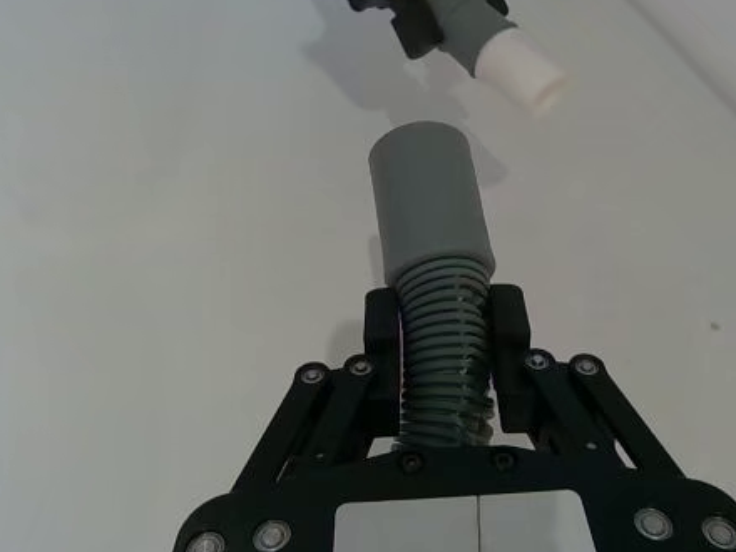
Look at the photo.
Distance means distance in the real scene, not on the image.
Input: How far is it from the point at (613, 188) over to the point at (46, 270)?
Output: 12.3 in
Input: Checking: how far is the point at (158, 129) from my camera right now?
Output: 14.4 in
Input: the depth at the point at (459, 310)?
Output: 6.5 in
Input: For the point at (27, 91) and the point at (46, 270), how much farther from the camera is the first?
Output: 2.2 in
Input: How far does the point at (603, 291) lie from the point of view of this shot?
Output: 13.8 in
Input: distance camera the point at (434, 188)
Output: 6.9 in
